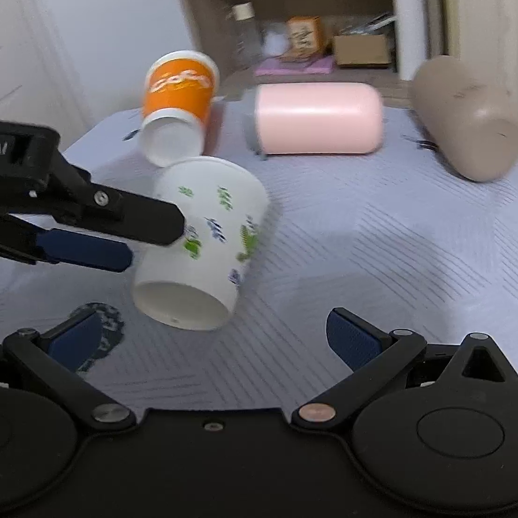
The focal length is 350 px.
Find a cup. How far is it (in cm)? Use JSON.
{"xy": [187, 284], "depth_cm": 15.4}
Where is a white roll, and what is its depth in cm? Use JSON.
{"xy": [408, 4], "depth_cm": 46.1}
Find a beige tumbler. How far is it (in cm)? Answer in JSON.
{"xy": [474, 123], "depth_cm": 18.5}
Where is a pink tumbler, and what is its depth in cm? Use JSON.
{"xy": [296, 118], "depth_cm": 26.3}
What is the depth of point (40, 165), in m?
0.09
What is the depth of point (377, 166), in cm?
26.2
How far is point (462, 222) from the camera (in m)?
0.20
